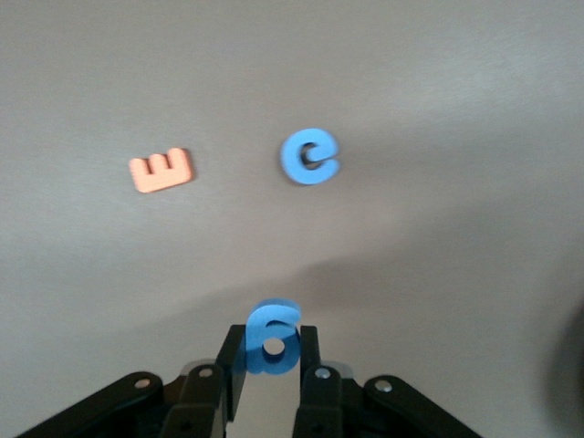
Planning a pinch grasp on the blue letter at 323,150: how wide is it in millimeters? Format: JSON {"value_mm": 32}
